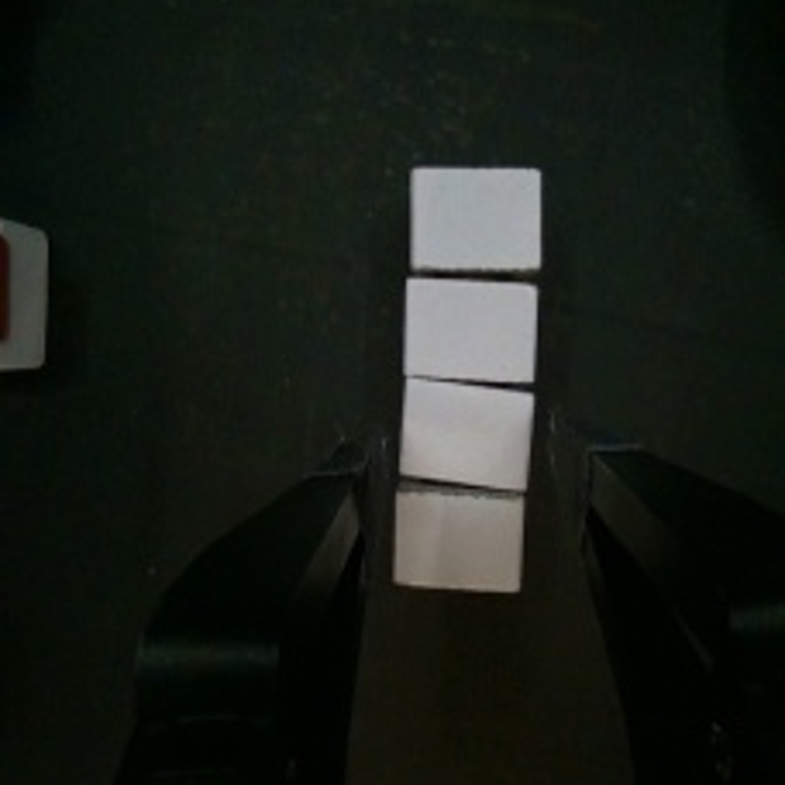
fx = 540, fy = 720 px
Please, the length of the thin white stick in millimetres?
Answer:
37 mm
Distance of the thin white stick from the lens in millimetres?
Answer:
154 mm
